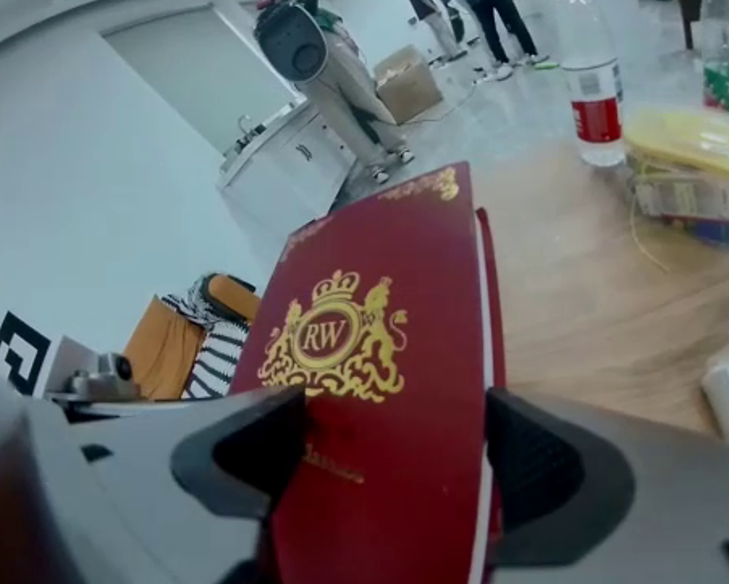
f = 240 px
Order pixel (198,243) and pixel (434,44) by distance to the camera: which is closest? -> pixel (198,243)
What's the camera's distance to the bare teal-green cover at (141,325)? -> not in the image
